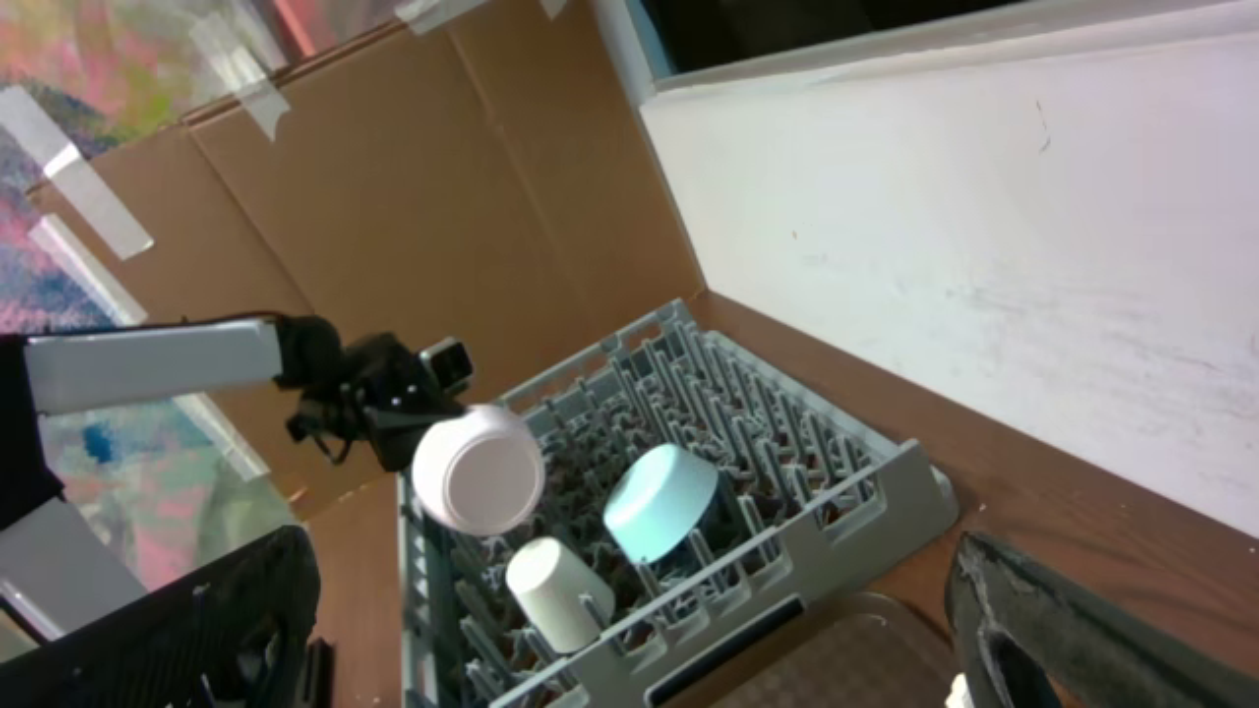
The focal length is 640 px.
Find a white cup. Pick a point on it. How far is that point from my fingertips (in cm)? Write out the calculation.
Where the fingertips would meet: at (622, 585), depth ~ 9.5 cm
White cup: at (547, 573), depth ~ 54.5 cm
Ahead = object depth - fingertip depth = 54.5 - 9.5 = 45.0 cm
Right of the fingertips ~ -6.5 cm
Down from the fingertips ~ 15.5 cm
Total distance = sqrt(ahead**2 + right**2 + down**2) = sqrt(45.0**2 + (-6.5)**2 + 15.5**2) = 48.0 cm
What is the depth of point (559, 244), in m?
1.059
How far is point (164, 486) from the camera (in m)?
0.973
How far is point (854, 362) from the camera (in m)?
0.821
